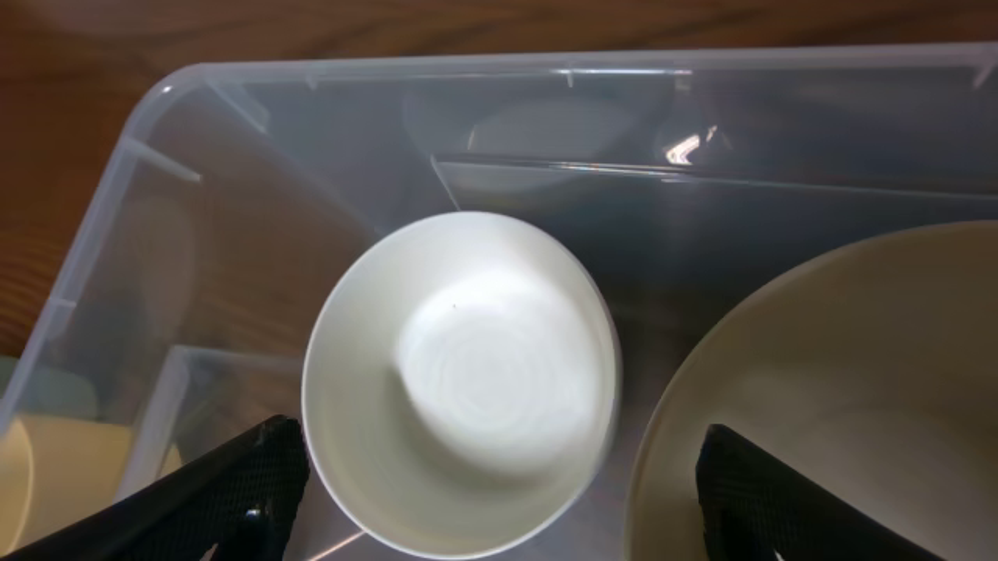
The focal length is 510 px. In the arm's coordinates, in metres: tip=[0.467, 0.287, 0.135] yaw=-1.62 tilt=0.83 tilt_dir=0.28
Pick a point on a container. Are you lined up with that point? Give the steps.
Container: at (702, 164)
Where the gripper would land if it went straight down: (575, 462)
Offset right in the image ≈ 0.047 m
Offset up in the image ≈ 0.079 m
Image right, in the arm's axes = (cos(yaw), sin(yaw)) = (cos(-1.62), sin(-1.62)) = (-0.049, -0.999)
Image up, in the arm's axes = (-sin(yaw), cos(yaw)) = (0.999, -0.049)
Move = offset right × image right + offset up × image up = 0.047 × (-0.049, -0.999) + 0.079 × (0.999, -0.049) = (0.077, -0.051) m
New position = tip + move = (0.467, 0.287) + (0.077, -0.051) = (0.544, 0.236) m
Distance to move = √(0.077² + (-0.051)²) = 0.092 m
Lined up (within 0.02 m)? 0.092 ≥ 0.02, so no
